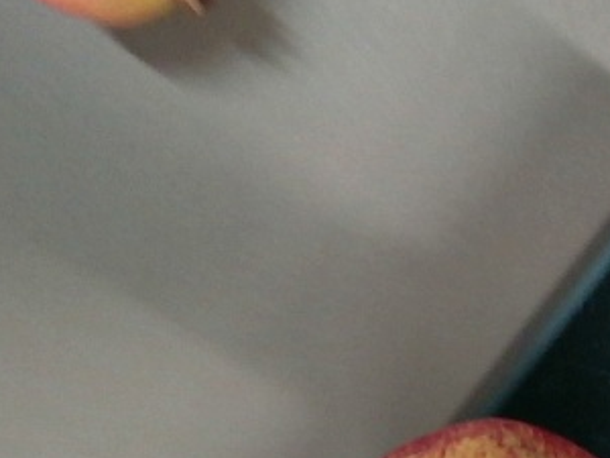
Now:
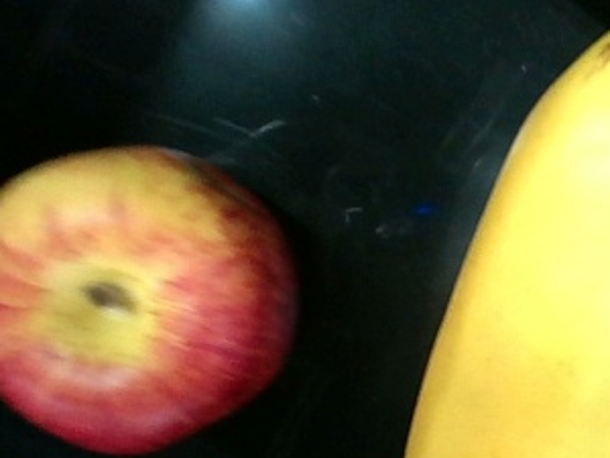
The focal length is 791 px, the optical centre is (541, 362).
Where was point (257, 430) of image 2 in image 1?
out of view
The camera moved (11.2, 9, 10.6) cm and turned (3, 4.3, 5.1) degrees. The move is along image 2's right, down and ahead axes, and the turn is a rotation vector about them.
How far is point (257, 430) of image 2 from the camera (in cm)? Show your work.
Same point in image 1: out of view, so can't triangulate
Depth by eye ~ 24.6 cm
